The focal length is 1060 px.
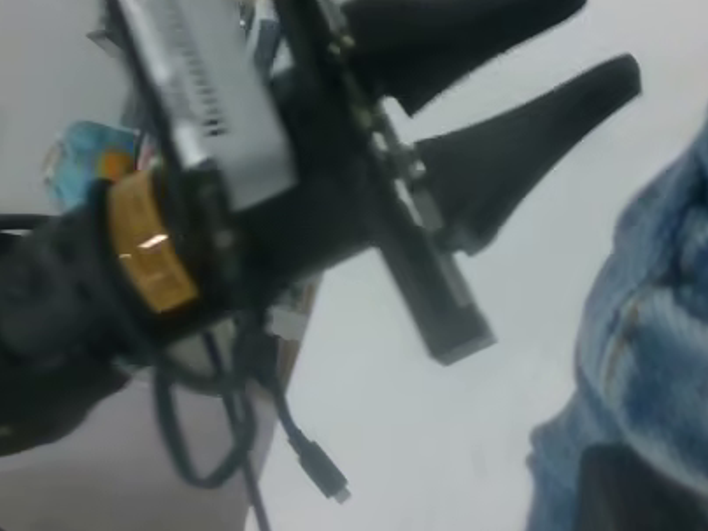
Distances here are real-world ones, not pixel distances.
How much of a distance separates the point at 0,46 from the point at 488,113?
2.563 m

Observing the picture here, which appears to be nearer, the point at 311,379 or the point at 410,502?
the point at 410,502

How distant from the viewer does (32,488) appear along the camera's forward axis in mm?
3035

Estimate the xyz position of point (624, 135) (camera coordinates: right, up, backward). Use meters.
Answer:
(0.137, 0.066, -0.551)

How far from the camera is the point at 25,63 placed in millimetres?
3001

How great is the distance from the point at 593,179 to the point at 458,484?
18.6 cm

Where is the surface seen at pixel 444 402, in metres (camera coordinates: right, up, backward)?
(0.054, -0.083, -0.651)

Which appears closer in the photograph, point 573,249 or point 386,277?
point 573,249

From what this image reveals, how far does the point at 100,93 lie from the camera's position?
10.145ft

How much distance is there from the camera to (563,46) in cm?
63.4

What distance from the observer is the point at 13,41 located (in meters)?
2.970

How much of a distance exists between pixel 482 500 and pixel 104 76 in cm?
270.9

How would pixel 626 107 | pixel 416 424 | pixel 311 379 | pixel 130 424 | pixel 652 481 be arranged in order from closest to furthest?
pixel 652 481, pixel 626 107, pixel 416 424, pixel 311 379, pixel 130 424

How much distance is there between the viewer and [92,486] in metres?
3.088

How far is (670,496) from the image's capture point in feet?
0.364

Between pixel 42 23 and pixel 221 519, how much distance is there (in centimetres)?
156.6

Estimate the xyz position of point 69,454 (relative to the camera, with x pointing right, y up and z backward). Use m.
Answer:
(-0.818, -0.545, -3.044)

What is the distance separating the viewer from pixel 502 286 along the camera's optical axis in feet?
2.047

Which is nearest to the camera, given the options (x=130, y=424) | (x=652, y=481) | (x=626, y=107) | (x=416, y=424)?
(x=652, y=481)

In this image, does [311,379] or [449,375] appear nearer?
[449,375]

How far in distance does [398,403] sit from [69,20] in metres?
2.564

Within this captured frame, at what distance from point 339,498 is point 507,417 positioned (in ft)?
0.592

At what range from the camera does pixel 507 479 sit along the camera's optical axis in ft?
1.855
